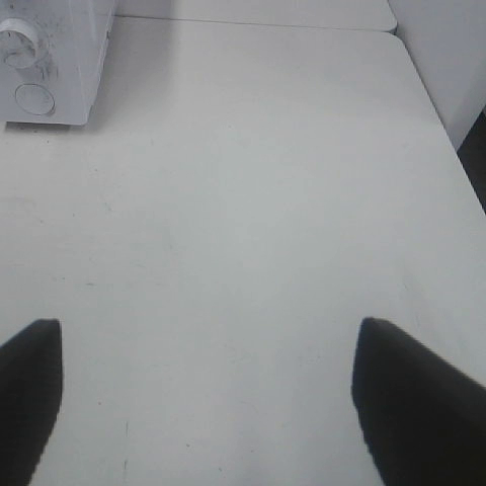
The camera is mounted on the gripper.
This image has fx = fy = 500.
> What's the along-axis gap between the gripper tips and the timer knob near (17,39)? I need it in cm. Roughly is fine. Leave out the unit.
35
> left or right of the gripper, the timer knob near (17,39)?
left
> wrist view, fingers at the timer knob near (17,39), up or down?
up
